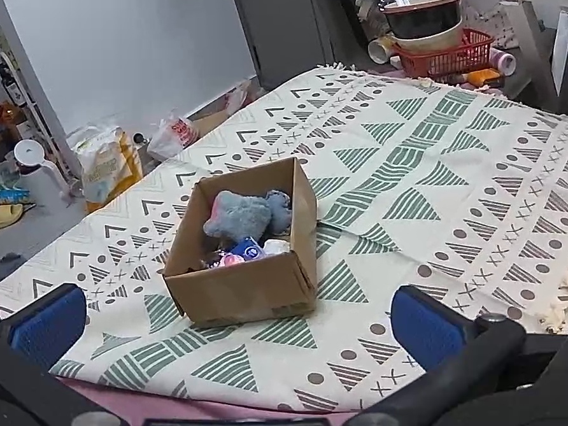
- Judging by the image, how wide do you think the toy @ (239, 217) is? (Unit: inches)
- 2.9 in
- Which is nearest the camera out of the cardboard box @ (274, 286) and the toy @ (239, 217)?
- the cardboard box
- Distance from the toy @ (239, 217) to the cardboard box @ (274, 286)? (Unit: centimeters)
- 12.7 cm
